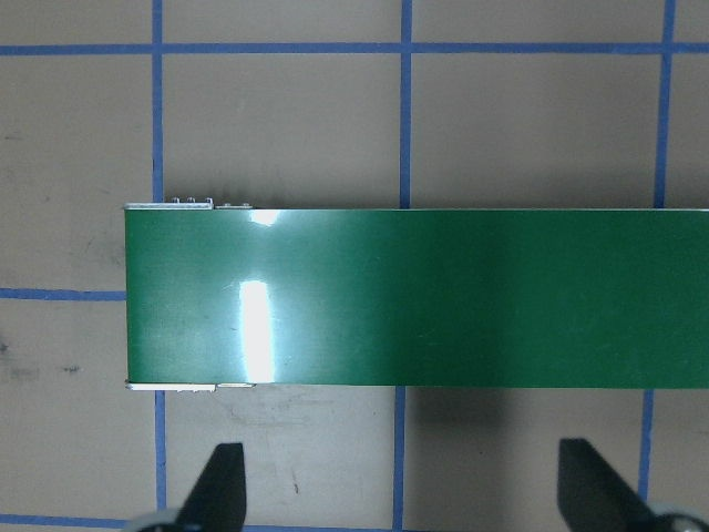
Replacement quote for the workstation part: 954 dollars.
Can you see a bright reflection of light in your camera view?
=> Yes, a bright reflection is visible.
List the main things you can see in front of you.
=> Green belt-like strip, blue grid lines, pale surface, dark gripper fingers
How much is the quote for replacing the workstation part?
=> 954 dollars
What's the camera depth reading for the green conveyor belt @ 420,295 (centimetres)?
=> 43.1 cm
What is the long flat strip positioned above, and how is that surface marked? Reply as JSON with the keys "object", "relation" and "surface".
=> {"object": "long green strip", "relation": "above", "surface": "pale surface with a grid of blue lines"}
